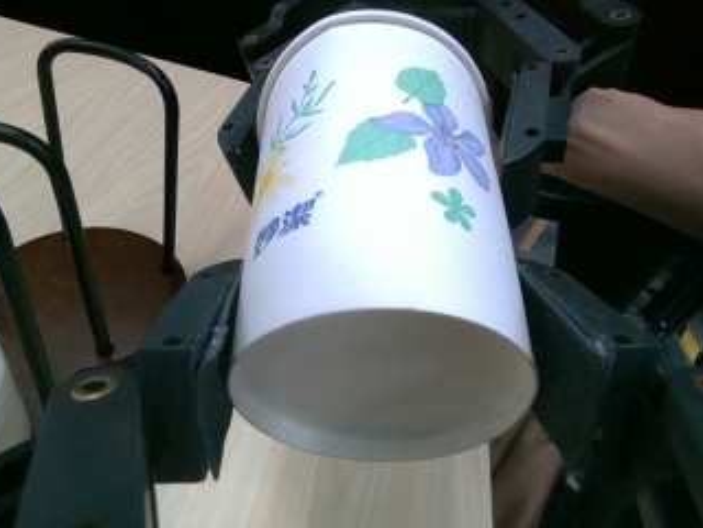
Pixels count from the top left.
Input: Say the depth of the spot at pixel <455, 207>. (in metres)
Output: It's 0.073 m away.
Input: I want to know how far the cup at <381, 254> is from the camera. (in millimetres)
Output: It's about 65 mm away.
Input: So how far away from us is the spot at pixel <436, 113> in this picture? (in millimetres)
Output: Somewhere near 85 mm.
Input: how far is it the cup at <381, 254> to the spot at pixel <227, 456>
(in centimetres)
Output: Close to 18.5 cm.
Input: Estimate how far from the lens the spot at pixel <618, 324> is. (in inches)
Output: About 2.7 in.
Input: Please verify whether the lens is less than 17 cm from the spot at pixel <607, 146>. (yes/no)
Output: No
